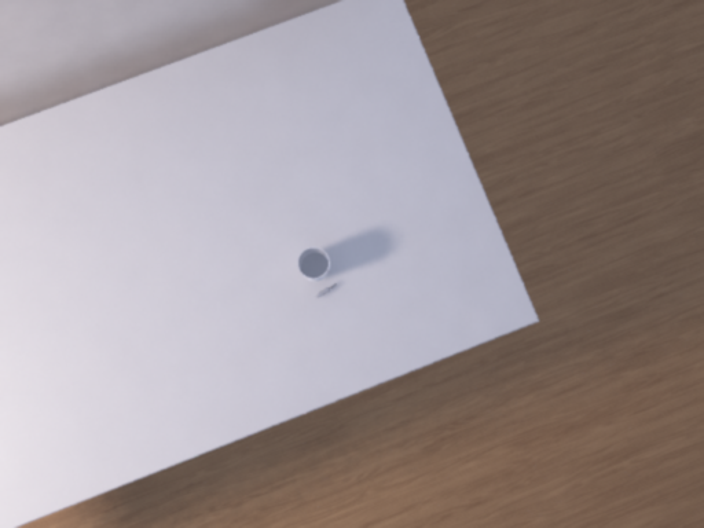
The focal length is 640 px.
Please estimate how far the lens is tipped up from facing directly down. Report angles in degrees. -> Approx. 7°
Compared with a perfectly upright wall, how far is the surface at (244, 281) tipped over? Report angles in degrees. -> Approx. 90°
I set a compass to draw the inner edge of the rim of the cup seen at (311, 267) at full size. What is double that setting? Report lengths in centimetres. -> Approx. 5.3 cm
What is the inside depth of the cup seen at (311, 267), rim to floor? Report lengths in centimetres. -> Approx. 4.9 cm
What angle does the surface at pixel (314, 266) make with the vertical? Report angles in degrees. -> Approx. 90°
